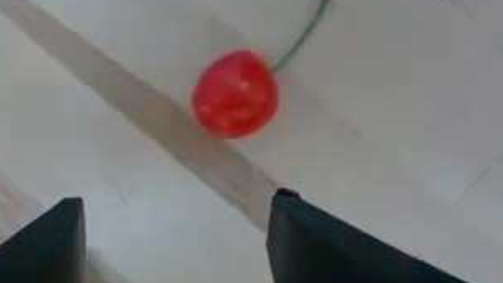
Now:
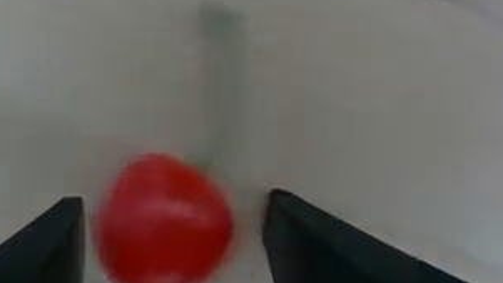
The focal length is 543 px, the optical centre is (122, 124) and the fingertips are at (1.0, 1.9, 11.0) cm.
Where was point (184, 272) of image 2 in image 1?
[236, 124]
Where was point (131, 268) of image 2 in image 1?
[208, 113]
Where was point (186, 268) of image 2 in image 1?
[238, 122]
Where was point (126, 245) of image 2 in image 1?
[209, 98]
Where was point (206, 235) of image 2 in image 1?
[258, 107]
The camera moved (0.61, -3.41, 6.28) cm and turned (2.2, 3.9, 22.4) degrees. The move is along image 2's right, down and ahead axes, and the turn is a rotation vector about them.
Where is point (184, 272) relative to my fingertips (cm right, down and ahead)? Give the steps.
In image 1: (236, 124)
Lens distortion: small
Without the rotation = (236, 124) rotated by (-2.2, -3.9, -22.4) degrees = (194, 108)
Shift in y = 108 - 272 = -164 px
Pixels from centre = 108 - 124 = -16 px
Depth = (focal length · move down - pixels from centre · move ahead) / shift = (543 · (-3.41) - (-16) · 6.28) / (-164) = (-1851.63 - (-100.48)) / (-164) = -1751.15 / (-164) = 10.7 cm
Right of the camera = (x - centre x) · depth / focal length = (184 - 122) · 10.7 / 543 = 1.2 cm
Down from the camera = (y - centre y) · depth / focal length = (272 - 124) · 10.7 / 543 = 2.9 cm
From the fingertips = (right, down, depth) - fingertips = (1.2, 2.9, 10.7) - (1.0, 1.9, 11.0) = (0.2, 1.0, -0.3) cm
If I closed now, would that point be between the fingertips? yes
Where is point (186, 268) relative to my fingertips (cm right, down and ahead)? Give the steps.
In image 1: (238, 122)
Lens distortion: small
Without the rotation = (238, 122) rotated by (-2.2, -3.9, -22.4) degrees = (195, 106)
Shift in y = 106 - 268 = -162 px
Pixels from centre = 106 - 124 = -18 px
Depth = (focal length · move down - pixels from centre · move ahead) / shift = (543 · (-3.41) - (-18) · 6.28) / (-162) = (-1851.63 - (-113.04)) / (-162) = -1738.59 / (-162) = 10.7 cm
Right of the camera = (x - centre x) · depth / focal length = (186 - 122) · 10.7 / 543 = 1.3 cm
Down from the camera = (y - centre y) · depth / focal length = (268 - 124) · 10.7 / 543 = 2.8 cm
From the fingertips = (right, down, depth) - fingertips = (1.3, 2.8, 10.7) - (1.0, 1.9, 11.0) = (0.3, 0.9, -0.3) cm
If I closed now, would that point be between the fingertips? yes
